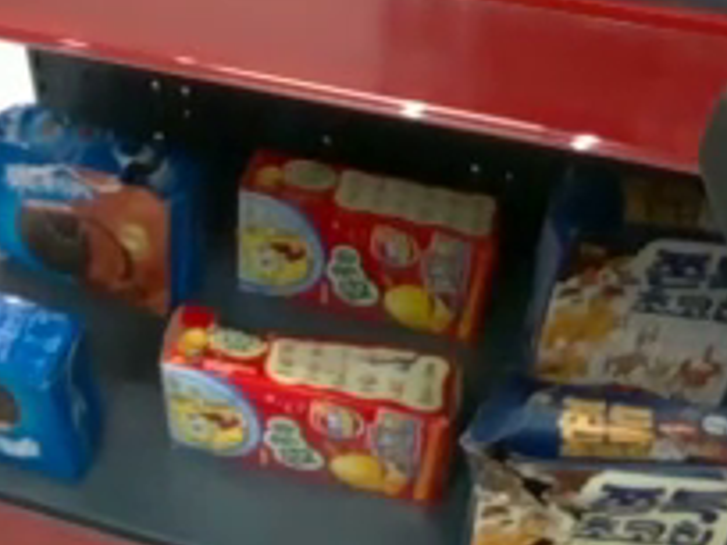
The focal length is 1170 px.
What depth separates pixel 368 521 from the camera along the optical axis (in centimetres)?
64.6

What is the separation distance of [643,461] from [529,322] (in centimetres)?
16.3

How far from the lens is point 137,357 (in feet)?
2.30

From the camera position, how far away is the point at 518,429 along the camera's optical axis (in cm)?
51.4

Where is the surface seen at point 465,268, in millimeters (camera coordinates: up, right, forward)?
(3, 53, 682)

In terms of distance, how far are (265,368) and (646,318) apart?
19.5 cm

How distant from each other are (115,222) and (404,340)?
7.29 inches

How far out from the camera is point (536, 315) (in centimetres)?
64.9

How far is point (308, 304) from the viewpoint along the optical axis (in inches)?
28.71

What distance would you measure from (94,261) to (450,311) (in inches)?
8.56

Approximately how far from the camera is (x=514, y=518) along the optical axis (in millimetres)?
539

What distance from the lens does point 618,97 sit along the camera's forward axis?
0.31 metres

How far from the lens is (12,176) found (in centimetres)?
69.0

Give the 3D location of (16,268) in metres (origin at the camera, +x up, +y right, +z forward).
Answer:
(0.002, -0.226, 0.735)

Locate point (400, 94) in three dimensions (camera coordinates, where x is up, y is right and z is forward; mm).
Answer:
(48, 9, 321)

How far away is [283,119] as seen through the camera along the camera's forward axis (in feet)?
2.35

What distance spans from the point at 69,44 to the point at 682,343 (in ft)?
1.34
